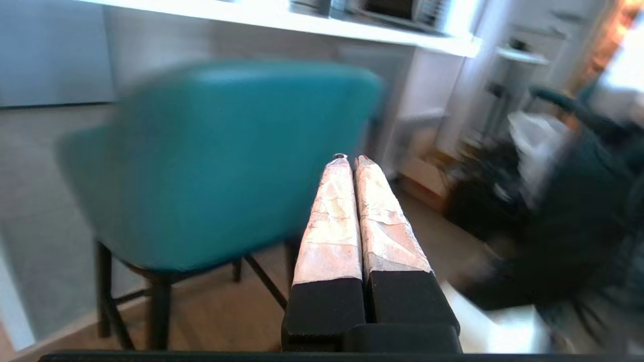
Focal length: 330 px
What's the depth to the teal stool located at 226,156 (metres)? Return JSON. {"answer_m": 0.351}
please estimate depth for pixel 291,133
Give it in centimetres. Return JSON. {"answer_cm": 38.9}
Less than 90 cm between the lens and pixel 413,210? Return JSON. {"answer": false}
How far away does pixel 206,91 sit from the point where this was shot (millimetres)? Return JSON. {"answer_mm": 293}
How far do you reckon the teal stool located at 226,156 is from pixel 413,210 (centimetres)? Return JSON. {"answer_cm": 160.2}
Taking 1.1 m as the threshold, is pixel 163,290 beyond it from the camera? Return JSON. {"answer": false}
